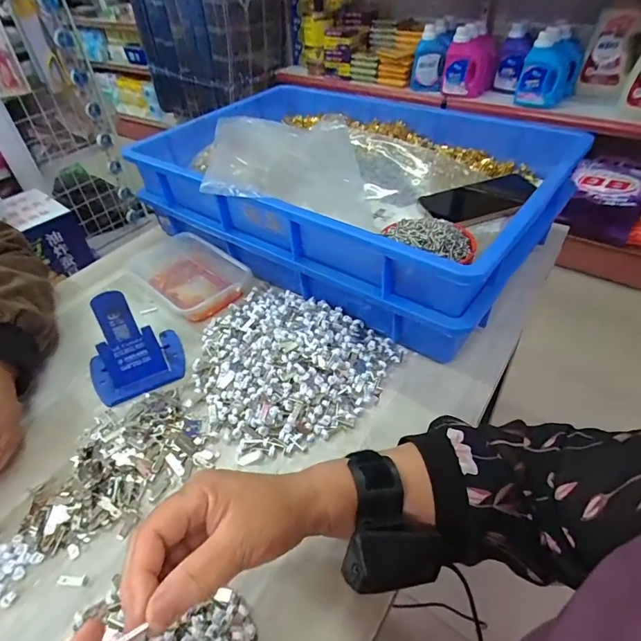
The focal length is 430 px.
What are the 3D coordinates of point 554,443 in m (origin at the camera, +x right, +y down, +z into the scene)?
(0.172, 0.090, 0.318)

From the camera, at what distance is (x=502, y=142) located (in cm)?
60.5

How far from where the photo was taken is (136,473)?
0.40 metres

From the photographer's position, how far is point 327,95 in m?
0.74

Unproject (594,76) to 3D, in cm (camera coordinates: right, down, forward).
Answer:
(76.1, -67.6, 119.8)

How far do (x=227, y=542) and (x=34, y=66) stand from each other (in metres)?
1.68

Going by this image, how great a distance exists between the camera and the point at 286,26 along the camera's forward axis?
2166mm

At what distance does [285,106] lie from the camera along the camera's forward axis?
2.571ft

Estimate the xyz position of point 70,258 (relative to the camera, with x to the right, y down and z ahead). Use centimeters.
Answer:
(-76.3, -18.9, 131.9)

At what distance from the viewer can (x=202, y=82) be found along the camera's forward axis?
2.08 meters

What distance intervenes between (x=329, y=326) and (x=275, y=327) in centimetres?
6.2

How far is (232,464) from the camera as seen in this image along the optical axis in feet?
1.33

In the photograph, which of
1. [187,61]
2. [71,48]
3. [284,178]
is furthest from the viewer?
[187,61]

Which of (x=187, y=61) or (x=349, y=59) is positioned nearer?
(x=349, y=59)

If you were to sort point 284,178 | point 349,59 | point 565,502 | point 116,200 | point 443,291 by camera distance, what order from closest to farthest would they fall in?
point 565,502, point 443,291, point 284,178, point 116,200, point 349,59

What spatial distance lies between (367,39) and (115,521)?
1964 millimetres

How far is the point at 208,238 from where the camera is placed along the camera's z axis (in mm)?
614

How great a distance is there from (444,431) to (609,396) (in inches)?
69.49

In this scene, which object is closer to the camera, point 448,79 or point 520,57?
point 520,57

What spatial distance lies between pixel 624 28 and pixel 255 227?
1.16m

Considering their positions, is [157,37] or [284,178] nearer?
[284,178]

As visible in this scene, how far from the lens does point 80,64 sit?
1.45m

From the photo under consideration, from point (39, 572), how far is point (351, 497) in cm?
26.4
